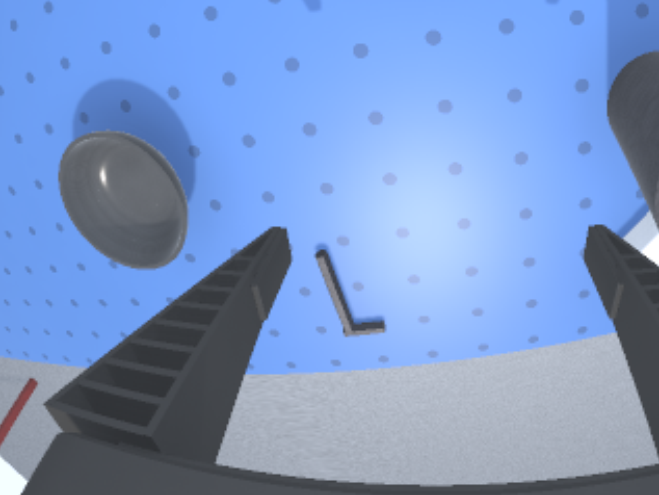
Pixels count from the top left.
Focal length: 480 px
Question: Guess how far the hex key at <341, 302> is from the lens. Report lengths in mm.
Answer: 318 millimeters

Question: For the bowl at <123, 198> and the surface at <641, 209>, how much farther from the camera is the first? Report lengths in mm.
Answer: 56 millimeters

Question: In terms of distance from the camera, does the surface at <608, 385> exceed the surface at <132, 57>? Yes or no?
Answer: yes

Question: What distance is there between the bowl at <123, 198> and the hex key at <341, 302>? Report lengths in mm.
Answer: 161 millimeters

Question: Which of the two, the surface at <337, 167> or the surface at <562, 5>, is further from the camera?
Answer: the surface at <337, 167>

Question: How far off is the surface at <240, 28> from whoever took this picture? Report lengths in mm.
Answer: 229 millimeters

